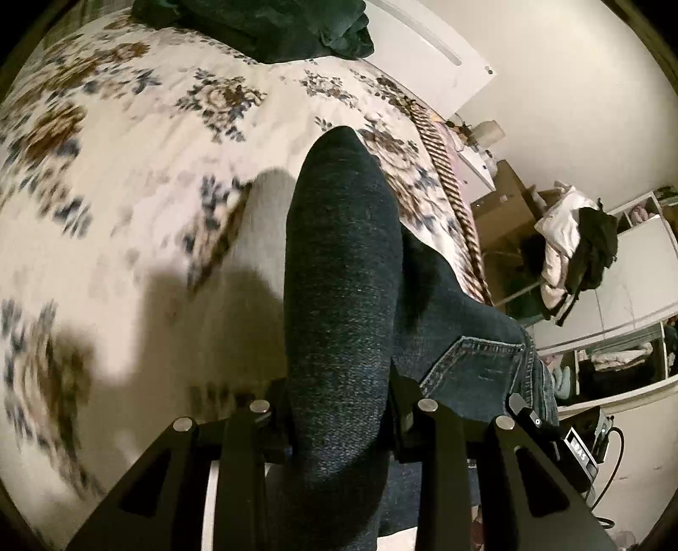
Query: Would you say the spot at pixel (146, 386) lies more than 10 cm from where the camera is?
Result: Yes.
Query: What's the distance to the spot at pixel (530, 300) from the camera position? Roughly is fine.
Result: 173 cm.
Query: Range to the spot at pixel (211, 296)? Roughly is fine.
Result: 29 cm.
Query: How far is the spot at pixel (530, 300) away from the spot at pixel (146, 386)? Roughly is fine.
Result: 237 cm.
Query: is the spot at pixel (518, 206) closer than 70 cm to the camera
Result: No.
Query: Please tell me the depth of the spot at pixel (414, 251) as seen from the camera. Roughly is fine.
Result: 16 cm.
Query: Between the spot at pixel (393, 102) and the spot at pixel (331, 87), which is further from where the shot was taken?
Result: The spot at pixel (393, 102).
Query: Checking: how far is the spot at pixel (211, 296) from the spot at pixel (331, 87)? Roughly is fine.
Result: 72 cm.
